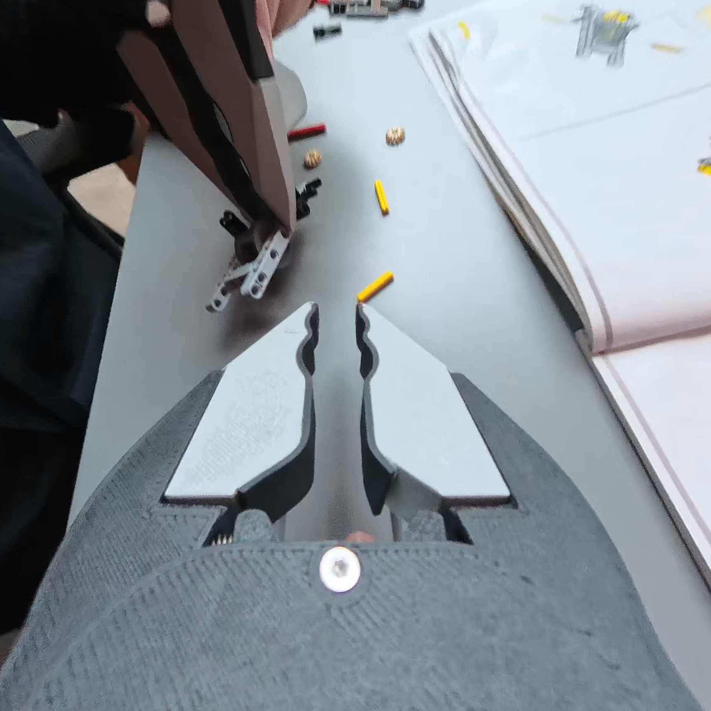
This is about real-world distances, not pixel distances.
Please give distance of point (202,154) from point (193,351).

10.9cm

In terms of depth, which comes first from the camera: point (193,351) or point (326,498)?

point (326,498)

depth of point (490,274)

17.3cm

